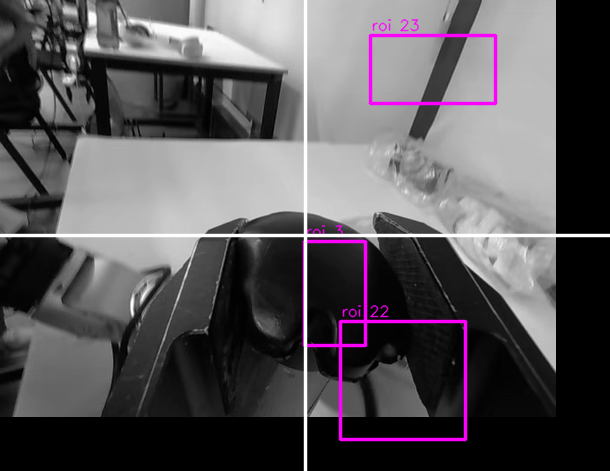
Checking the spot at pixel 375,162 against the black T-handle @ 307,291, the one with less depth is the black T-handle @ 307,291.
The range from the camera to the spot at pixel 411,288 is 7 cm.
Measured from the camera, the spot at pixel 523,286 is 48 cm away.
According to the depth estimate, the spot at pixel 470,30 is 86 cm from the camera.
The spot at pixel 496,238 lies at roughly 52 cm from the camera.
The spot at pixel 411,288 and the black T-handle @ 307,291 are 2 cm apart.
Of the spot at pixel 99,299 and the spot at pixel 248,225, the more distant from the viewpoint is the spot at pixel 99,299.
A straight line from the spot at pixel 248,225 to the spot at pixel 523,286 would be 55 cm long.
